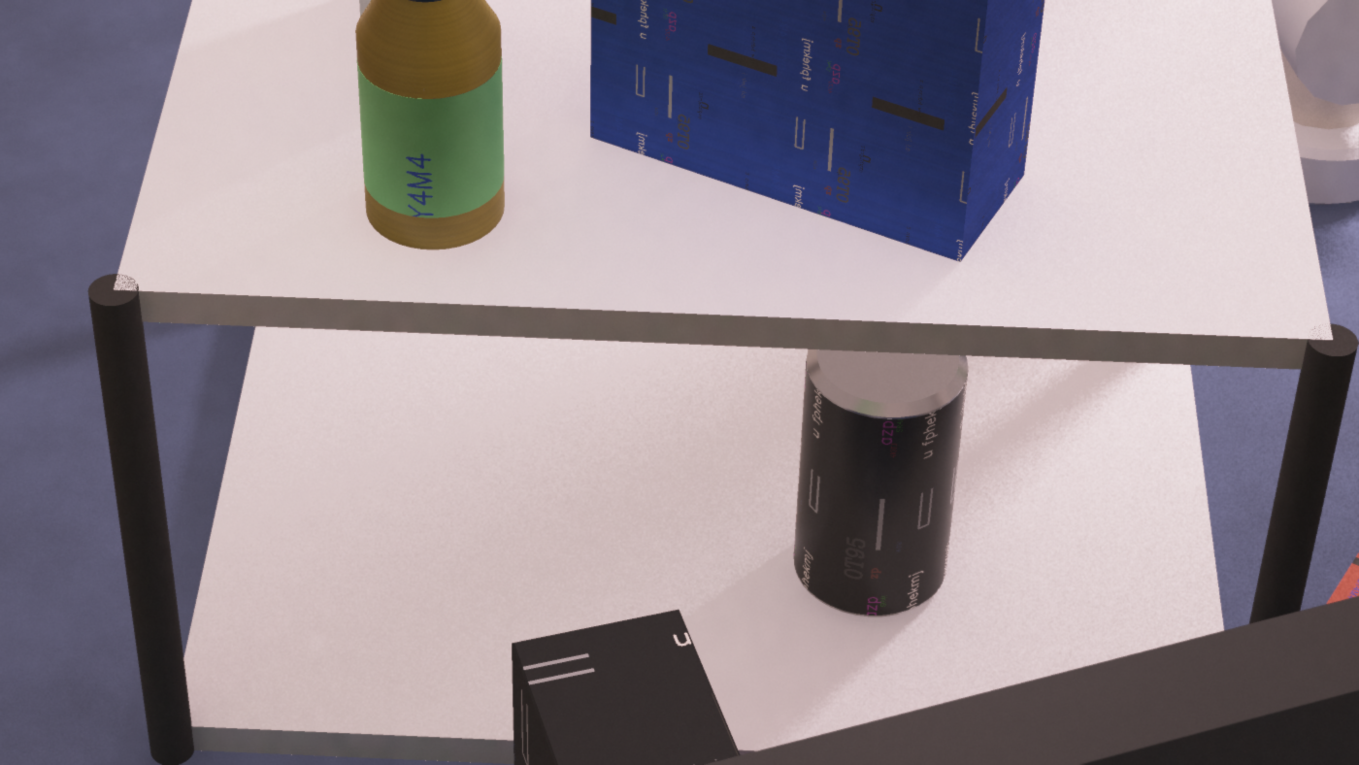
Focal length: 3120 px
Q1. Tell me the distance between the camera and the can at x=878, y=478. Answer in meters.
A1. 1.27

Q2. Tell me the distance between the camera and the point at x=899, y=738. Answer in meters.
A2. 0.52

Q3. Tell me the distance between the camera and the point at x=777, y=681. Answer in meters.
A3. 1.30

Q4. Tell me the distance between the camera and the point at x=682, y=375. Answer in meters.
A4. 1.44

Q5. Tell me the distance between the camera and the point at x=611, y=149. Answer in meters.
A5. 1.19

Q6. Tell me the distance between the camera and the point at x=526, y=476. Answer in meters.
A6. 1.39

